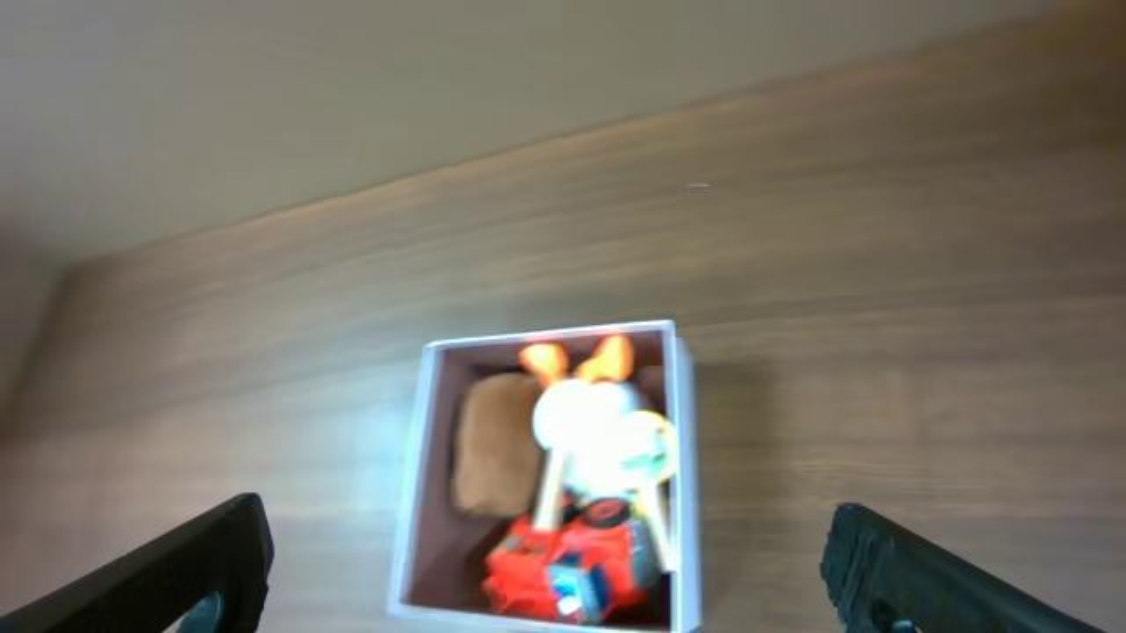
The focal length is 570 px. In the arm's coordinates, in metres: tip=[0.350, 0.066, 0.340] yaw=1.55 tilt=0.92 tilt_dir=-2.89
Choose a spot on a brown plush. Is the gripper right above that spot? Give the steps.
Brown plush: at (498, 454)
Spot straight below the gripper: (728, 569)
Error right in the picture ≈ -0.141 m
Error up in the picture ≈ 0.072 m
Picture right, in the arm's axes = (cos(yaw), sin(yaw)) = (cos(1.55), sin(1.55)) = (0.021, 1.000)
Picture up, in the arm's axes = (-sin(yaw), cos(yaw)) = (-1.000, 0.021)
Move = error right * picture right + error up * picture up = -0.141 * (0.021, 1.000) + 0.072 * (-1.000, 0.021) = (-0.075, -0.139) m
Target = tip + move = (0.350, 0.066) + (-0.075, -0.139) = (0.275, -0.073) m
Distance to move = sqrt((-0.075)^2 + (-0.139)^2) = 0.158 m
Lined up (within 0.02 m)? 0.158 >= 0.02, so no
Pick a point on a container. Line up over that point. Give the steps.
Container: at (447, 538)
Spot straight below the gripper: (728, 569)
Error right in the picture ≈ -0.198 m
Error up in the picture ≈ 0.020 m
Picture right, in the arm's axes = (cos(yaw), sin(yaw)) = (cos(1.55), sin(1.55)) = (0.021, 1.000)
Picture up, in the arm's axes = (-sin(yaw), cos(yaw)) = (-1.000, 0.021)
Move = error right * picture right + error up * picture up = -0.198 * (0.021, 1.000) + 0.020 * (-1.000, 0.021) = (-0.024, -0.198) m
Target = tip + move = (0.350, 0.066) + (-0.024, -0.198) = (0.326, -0.132) m
Distance to move = sqrt((-0.024)^2 + (-0.198)^2) = 0.199 m
Already lined up (within 0.02 m)? 0.199 >= 0.02, so no
